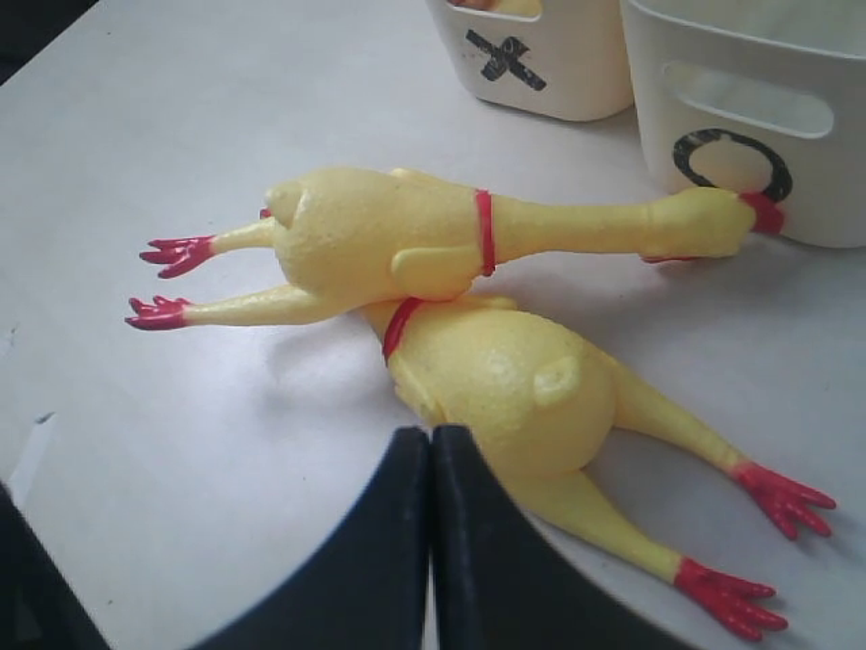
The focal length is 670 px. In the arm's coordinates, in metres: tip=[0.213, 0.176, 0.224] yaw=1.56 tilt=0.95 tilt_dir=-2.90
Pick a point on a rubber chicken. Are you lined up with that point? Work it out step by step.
Rubber chicken: pixel (489, 366)
Where the gripper would land, going straight down: (588, 619)
Offset right in the image ≈ -0.025 m
Offset up in the image ≈ 0.102 m
Image right, in the arm's axes = (cos(yaw), sin(yaw)) = (cos(1.56), sin(1.56)) = (0.011, 1.000)
Image up, in the arm's axes = (-sin(yaw), cos(yaw)) = (-1.000, 0.011)
Move = offset right × image right + offset up × image up = -0.025 × (0.011, 1.000) + 0.102 × (-1.000, 0.011) = (-0.102, -0.024) m
Goal = tip + move = (0.213, 0.176) + (-0.102, -0.024) = (0.111, 0.152) m
Distance to move = √((-0.102)² + (-0.024)²) = 0.105 m
Lined up (within 0.02 m)? 0.105 ≥ 0.02, so no
